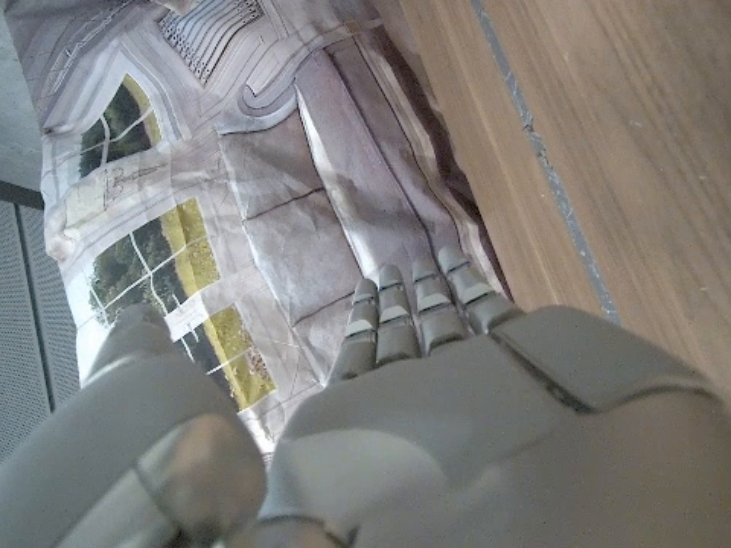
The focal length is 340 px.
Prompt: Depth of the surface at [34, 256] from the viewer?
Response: The camera sees the surface at [34, 256] at a depth of 1329 mm.

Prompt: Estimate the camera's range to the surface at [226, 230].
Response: The estimated depth of the surface at [226, 230] from the camera is 560 mm.

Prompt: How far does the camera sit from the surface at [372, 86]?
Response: The estimated depth of the surface at [372, 86] from the camera is 565 mm.

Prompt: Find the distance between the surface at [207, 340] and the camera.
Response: In camera coordinates, the surface at [207, 340] has a depth of 544 mm.

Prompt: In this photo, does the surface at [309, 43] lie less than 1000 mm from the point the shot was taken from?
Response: yes

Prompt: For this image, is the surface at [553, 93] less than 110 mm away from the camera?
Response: no

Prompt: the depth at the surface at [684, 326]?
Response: The z-distance from the camera to the surface at [684, 326] is 189 mm.

